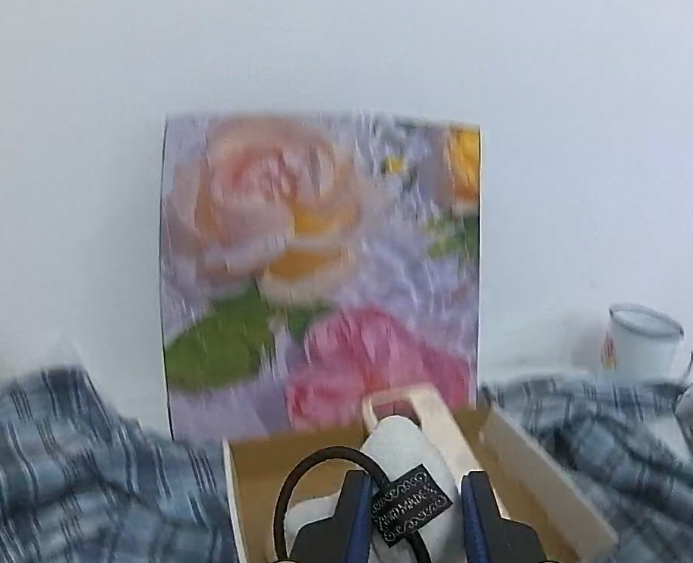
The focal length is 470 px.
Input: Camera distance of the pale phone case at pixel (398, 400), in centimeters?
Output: 37.6 cm.
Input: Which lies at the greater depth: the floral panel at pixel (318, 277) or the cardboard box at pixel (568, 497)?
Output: The floral panel.
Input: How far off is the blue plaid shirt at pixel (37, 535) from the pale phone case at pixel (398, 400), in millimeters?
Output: 317 mm.
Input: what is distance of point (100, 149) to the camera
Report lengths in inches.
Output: 15.7 in.
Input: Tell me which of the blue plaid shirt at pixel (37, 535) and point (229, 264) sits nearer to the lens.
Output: The blue plaid shirt at pixel (37, 535).
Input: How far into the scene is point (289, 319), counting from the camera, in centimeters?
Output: 41.2 cm.
